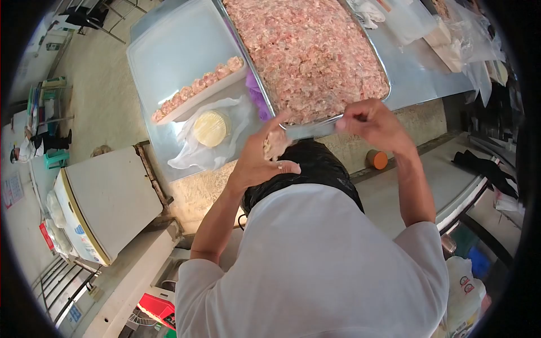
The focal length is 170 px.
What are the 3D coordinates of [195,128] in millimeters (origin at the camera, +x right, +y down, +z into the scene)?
(-177, -92, 413)

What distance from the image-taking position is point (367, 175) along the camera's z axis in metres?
1.163

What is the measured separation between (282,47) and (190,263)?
0.497 m

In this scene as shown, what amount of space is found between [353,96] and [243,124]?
0.286m

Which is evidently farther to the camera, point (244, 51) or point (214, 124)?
point (214, 124)

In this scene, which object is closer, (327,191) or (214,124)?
(327,191)

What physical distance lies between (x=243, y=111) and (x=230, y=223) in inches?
11.00

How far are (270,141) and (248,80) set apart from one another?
216 millimetres

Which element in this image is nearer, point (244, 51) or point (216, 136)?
point (244, 51)

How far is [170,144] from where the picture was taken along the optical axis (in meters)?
0.496

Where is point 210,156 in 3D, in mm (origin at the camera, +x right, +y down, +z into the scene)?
(-155, -21, 481)

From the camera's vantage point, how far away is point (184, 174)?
1.695ft

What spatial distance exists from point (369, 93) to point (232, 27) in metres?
0.373

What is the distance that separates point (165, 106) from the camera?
38.1 centimetres

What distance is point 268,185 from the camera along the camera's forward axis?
0.431 m

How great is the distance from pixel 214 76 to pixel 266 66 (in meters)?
0.125

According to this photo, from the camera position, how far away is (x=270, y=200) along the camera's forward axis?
35.5 centimetres

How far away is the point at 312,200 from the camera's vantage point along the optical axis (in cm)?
31.9

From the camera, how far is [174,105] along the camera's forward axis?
381mm

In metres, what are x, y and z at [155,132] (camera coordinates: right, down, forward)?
(-0.362, -0.105, 0.488)

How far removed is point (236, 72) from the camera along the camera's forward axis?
360mm
